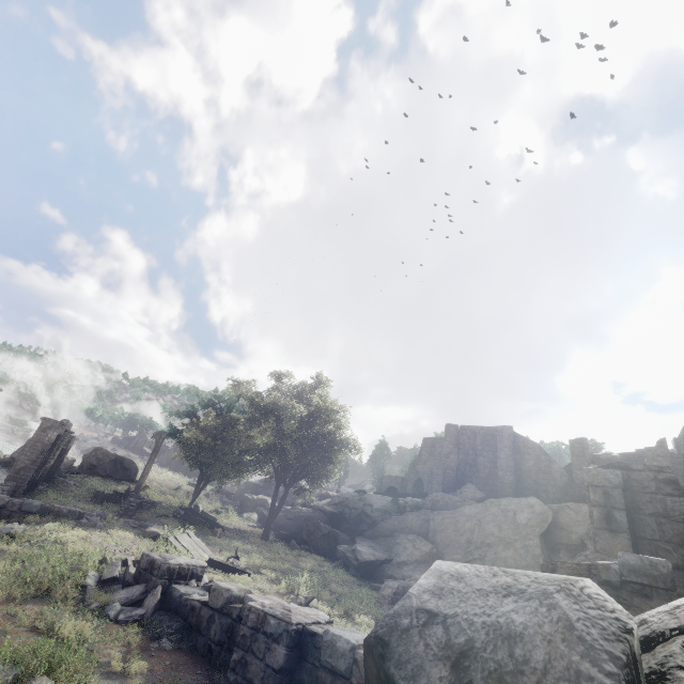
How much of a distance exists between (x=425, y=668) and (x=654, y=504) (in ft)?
31.7

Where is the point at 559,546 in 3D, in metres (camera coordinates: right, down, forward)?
(13.08, 12.31, 20.56)

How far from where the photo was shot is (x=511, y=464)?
28859 millimetres

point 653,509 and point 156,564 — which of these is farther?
point 156,564

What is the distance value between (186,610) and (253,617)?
2.68m

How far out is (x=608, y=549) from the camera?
723 centimetres

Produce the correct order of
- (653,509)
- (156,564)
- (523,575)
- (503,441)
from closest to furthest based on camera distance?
1. (523,575)
2. (653,509)
3. (156,564)
4. (503,441)

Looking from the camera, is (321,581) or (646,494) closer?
(646,494)

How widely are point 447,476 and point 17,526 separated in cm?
2896

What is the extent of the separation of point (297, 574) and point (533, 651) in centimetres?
1922

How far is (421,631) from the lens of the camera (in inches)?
43.3

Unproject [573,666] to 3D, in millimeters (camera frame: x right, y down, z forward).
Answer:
(637, 892, 941)

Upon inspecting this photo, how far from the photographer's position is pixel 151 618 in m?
7.93

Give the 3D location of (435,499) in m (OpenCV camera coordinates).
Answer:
(7.80, 13.15, 28.53)

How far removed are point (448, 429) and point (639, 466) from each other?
26092mm

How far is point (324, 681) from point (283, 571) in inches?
520

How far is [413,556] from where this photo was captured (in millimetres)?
23547

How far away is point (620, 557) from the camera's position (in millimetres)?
4164

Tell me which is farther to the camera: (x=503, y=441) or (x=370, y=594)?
(x=503, y=441)

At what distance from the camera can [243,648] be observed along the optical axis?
21.0 ft

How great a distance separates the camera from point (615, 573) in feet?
13.6

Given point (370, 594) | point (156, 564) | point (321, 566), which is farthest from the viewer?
point (321, 566)

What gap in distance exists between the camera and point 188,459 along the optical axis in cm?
2997
